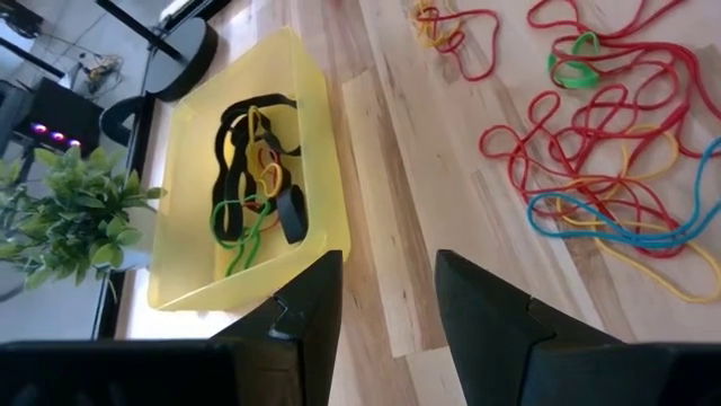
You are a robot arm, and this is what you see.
what sideways move puts the gripper in line with the yellow bin at <316, 147>? Give it in mm. Reply in plain English.
The left-right offset of the yellow bin at <316, 147> with respect to the end effector is 51 mm left.
Measured only along the gripper's pointing direction, how far away from the fingertips is the yellow bin at <316, 147>? Give it in mm. Reply in plain English.
Along the gripper's pointing direction, the yellow bin at <316, 147> lies ahead of the fingertips by 211 mm.
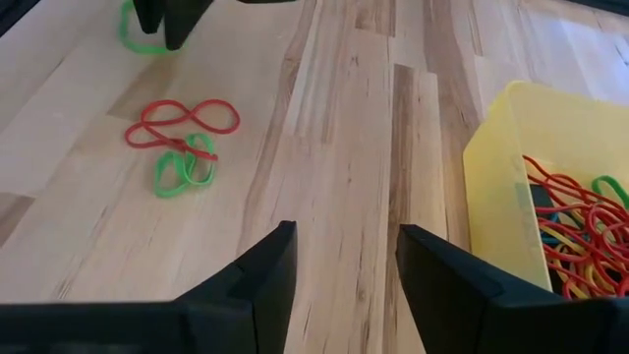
what sideways move puts the gripper in line with the yellow bin at <501, 197>? Give it in mm. Reply in plain English.
The left-right offset of the yellow bin at <501, 197> with respect to the end effector is 102 mm right.
Measured only along the gripper's pointing direction, how far away from the fingertips is the yellow bin at <501, 197>? Give it in mm. Reply in plain English.
Along the gripper's pointing direction, the yellow bin at <501, 197> lies ahead of the fingertips by 85 mm.
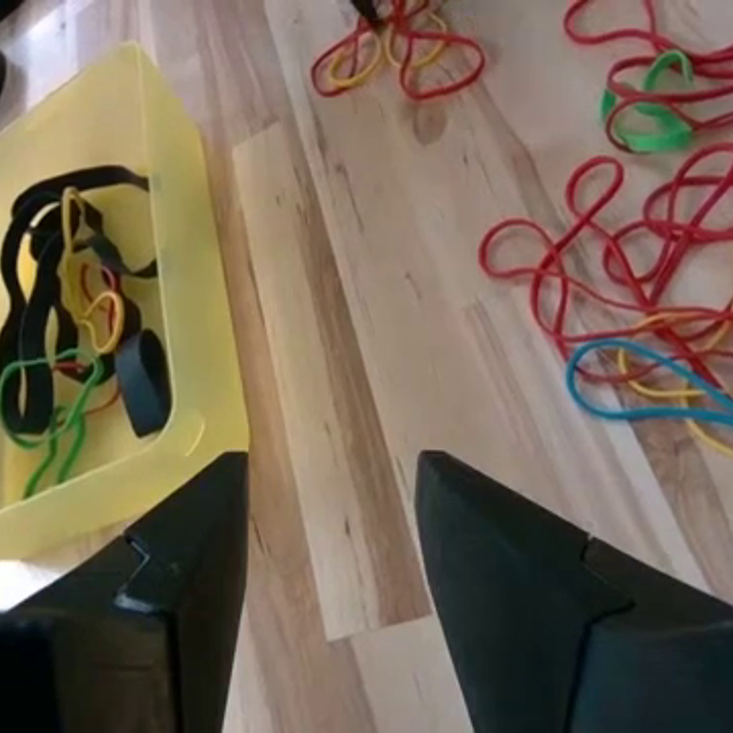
what sideways move puts the gripper in line with the bin at <180, 224>? Give it in mm. Reply in plain English.
The left-right offset of the bin at <180, 224> with respect to the end effector is 63 mm left.
Measured only along the gripper's pointing direction, how far away from the fingertips is the bin at <180, 224>? Give it in mm. Reply in plain English.
Along the gripper's pointing direction, the bin at <180, 224> lies ahead of the fingertips by 232 mm.
